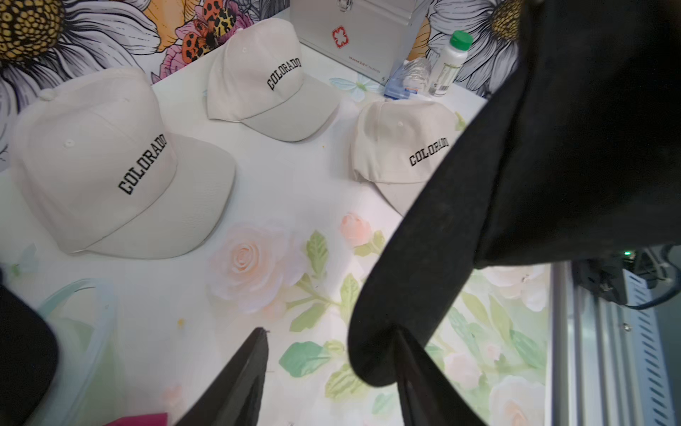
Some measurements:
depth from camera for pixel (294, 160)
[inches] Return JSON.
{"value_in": 15.0}
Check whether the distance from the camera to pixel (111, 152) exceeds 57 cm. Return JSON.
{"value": false}
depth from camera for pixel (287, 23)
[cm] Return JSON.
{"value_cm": 42.6}
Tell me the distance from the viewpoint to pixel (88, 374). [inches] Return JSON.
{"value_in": 8.9}
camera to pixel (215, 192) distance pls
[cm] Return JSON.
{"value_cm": 32.6}
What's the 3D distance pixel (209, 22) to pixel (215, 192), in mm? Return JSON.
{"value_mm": 367}
